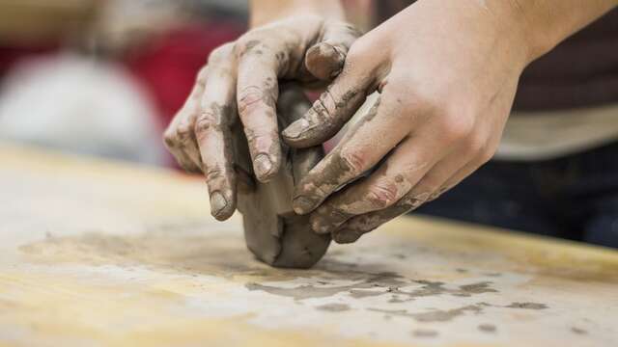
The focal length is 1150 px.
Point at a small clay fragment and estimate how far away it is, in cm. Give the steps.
Position in the image: (277, 195)
Edge pixels: (281, 89), (281, 266)
Size in pixels = 266 − 89 = 177 px
Actual size ≈ 10.0 cm
Distance = focal length × actual size ÷ size in pixels = 1150 × 10.0 ÷ 177 = 65.0 cm
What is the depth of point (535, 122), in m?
0.823
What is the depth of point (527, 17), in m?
0.613
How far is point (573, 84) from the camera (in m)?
0.805
